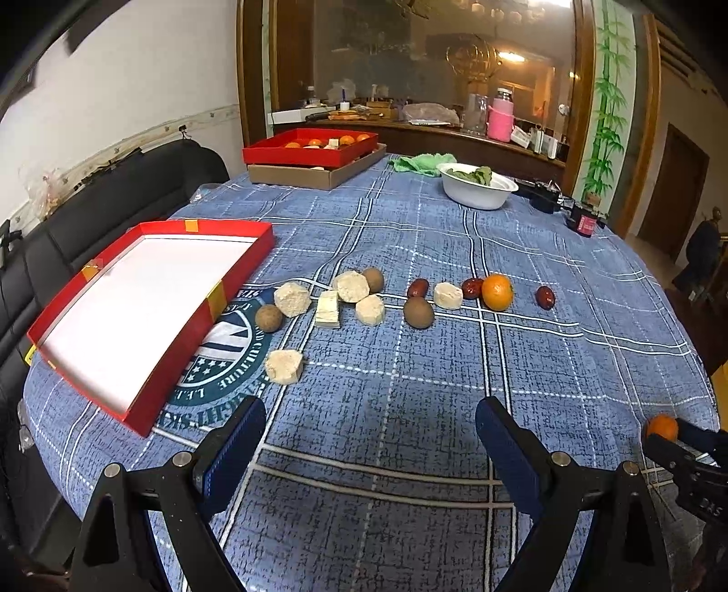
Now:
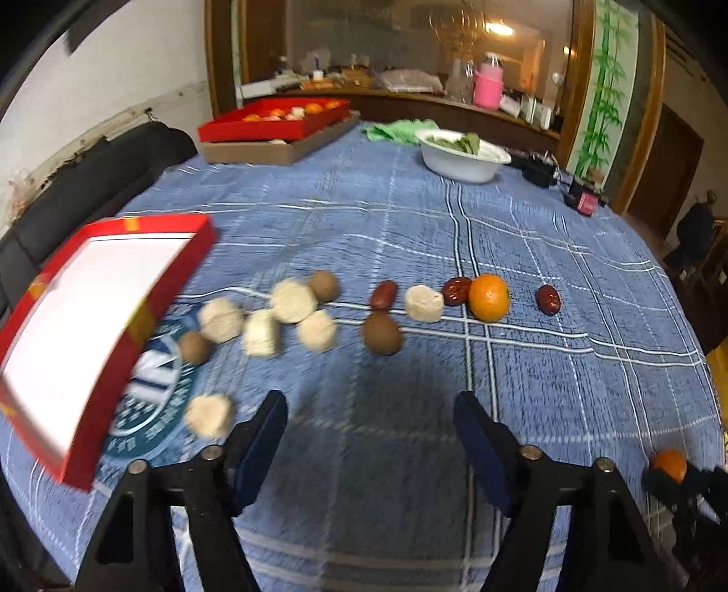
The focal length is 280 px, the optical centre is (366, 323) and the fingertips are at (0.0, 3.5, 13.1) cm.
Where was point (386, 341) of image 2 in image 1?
[422, 316]
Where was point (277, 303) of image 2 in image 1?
[340, 287]
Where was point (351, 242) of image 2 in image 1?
[391, 251]
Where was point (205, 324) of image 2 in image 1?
[280, 301]
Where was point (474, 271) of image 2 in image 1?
[486, 276]
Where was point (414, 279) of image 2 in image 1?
[440, 280]
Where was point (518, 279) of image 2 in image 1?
[522, 284]
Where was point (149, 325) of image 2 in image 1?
[222, 303]
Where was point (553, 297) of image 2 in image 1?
[549, 295]
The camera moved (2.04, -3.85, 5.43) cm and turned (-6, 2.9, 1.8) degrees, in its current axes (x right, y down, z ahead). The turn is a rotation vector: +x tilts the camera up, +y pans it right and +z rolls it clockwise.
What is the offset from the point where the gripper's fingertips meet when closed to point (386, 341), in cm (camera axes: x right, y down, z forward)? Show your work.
Match in image 1: (422, 316)
Lens distortion: small
With the camera's turn undone = (422, 316) rotated by (6, -2.9, -1.8) degrees = (407, 285)
Parallax in y = 285 - 341 = -56 px
Pixels from centre = 285 - 323 = -38 px
Depth = (focal length × move down - pixels from centre × move ahead) / parallax = (280 × (-3.85) - (-38) × 5.43) / (-56) = (-1078 - (-206.34)) / (-56) = -871.66 / (-56) = 15.6 cm
Right of the camera = (x - centre x) × depth / focal length = (386 - 366) × 15.6 / 280 = 1.1 cm
Down from the camera = (y - centre y) × depth / focal length = (341 - 323) × 15.6 / 280 = 1.0 cm
From the fingertips = (right, down, depth) - fingertips = (1.1, 1.0, 15.6) - (0.0, 3.5, 13.1) = (1.1, -2.5, 2.5) cm
Between the fingers? no
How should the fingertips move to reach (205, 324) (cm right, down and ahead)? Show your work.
Match in image 1: (280, 301)
Lens distortion: too large to triangulate
Depth ≈ 15.4 cm
Right of the camera ≈ -10.0 cm
Down from the camera ≈ 0.1 cm
From the fingertips = (right, down, depth) - fingertips = (-10.0, 0.1, 15.4) - (0.0, 3.5, 13.1) = (-10.0, -3.4, 2.3) cm
Between the fingers? no
